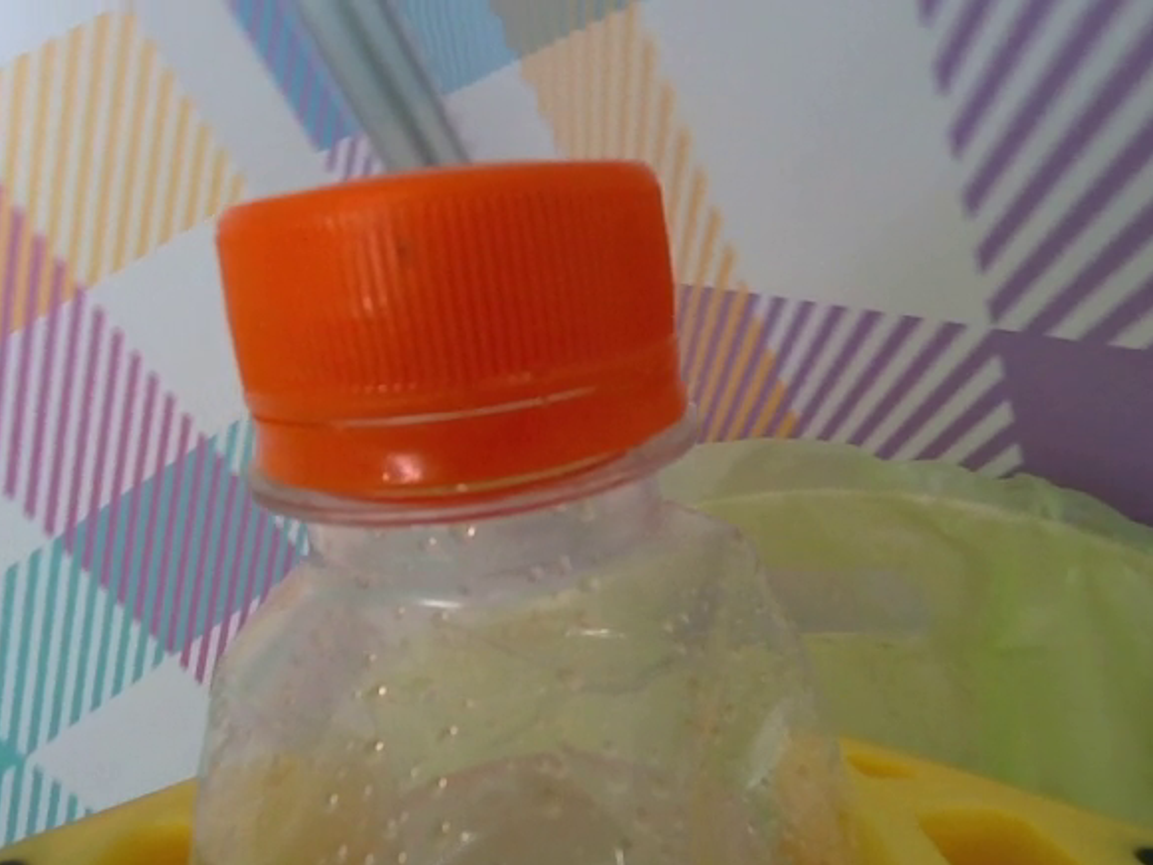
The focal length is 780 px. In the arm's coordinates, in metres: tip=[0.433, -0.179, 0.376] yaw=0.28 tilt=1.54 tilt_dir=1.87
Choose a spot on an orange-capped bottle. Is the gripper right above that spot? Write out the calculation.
Orange-capped bottle: pixel (511, 596)
Going straight down, the gripper lands at: (572, 772)
Error right in the image ~ 0.008 m (measured in the arm's xy plane; from this camera angle, the point appears left of the landing spot)
Error up in the image ~ -0.008 m (measured in the arm's xy plane; from this camera angle, the point appears above the landing spot)
Image right, in the arm's axes = (cos(yaw), sin(yaw)) = (cos(0.28), sin(0.28)) = (0.961, 0.276)
Image up, in the arm's axes = (-sin(yaw), cos(yaw)) = (-0.276, 0.961)
Move = error right * image right + error up * image up = 0.008 * (0.961, 0.276) + (-0.008) * (-0.276, 0.961) = (0.010, -0.005) m
Target = tip + move = (0.433, -0.179) + (0.010, -0.005) = (0.443, -0.184) m
Distance to move = sqrt(0.010**2 + (-0.005)**2) = 0.011 m
Lined up (within 0.02 m)? 0.011 < 0.02, so yes
